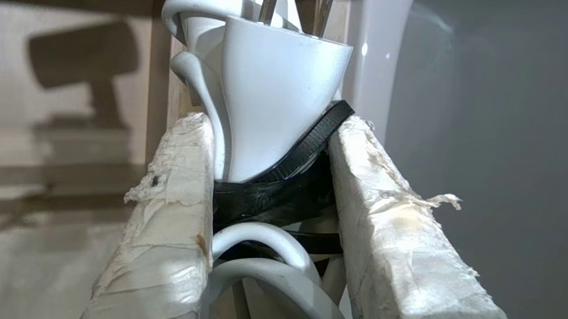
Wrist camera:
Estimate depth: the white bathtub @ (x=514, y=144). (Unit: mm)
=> I'd estimate 921 millimeters.
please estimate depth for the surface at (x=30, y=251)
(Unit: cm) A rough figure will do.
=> About 91 centimeters from the camera.
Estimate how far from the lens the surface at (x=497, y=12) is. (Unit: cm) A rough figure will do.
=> Its depth is about 89 centimeters.
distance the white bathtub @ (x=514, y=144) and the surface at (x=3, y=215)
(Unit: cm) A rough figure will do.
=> I'd say 91 centimeters.
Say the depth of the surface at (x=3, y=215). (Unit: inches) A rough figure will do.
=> Depth: 21 inches.
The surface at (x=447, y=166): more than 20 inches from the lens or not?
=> yes
